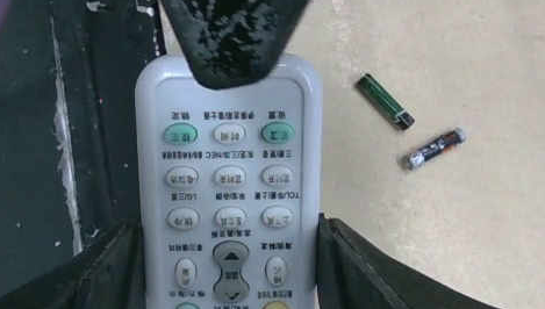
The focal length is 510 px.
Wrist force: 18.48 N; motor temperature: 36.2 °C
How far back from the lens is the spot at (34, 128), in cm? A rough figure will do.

28

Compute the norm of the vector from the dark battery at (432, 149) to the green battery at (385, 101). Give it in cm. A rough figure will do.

4

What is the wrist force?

18.48 N

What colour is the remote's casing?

White or pale grey

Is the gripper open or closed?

It is partly open, with a finger on either side of the remote.

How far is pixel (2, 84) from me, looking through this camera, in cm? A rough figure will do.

28

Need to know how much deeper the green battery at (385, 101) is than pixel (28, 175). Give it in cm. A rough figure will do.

4

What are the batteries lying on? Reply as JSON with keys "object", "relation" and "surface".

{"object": "batteries", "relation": "on", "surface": "beige surface"}

